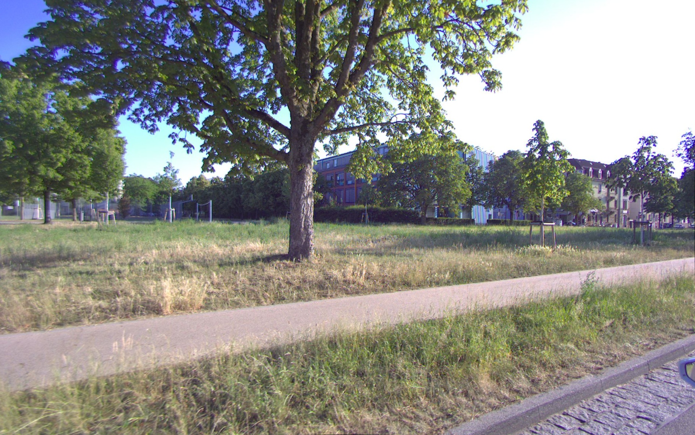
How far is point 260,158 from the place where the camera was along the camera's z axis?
8682 mm

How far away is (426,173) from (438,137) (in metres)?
28.6

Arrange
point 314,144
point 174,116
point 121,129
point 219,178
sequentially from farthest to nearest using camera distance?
point 219,178, point 121,129, point 314,144, point 174,116

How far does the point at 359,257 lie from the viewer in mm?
7846

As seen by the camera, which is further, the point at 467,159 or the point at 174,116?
the point at 467,159

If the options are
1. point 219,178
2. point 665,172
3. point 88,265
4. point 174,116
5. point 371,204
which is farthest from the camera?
point 219,178

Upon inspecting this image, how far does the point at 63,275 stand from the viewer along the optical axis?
5476 millimetres

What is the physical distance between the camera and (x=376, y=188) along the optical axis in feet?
171

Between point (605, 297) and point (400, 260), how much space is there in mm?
3690

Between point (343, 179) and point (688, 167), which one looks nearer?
point (688, 167)

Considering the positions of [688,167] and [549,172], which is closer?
[549,172]

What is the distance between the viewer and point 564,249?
12.0 m

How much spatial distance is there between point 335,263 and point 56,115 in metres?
24.7

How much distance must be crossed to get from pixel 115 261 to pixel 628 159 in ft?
71.3

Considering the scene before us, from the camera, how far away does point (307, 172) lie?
26.0 ft

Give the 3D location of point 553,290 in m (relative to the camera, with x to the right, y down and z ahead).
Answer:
(3.35, 1.11, 5.87)

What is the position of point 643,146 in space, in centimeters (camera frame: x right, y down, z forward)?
(1456, -348, 1768)

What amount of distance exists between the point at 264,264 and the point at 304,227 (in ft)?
4.88

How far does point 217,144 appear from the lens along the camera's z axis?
311 inches

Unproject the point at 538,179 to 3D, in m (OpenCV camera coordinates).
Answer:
(6.72, -1.40, 12.75)

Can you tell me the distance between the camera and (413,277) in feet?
23.9

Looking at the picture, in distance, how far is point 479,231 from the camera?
16602mm

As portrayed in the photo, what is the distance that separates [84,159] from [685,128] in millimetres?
47472
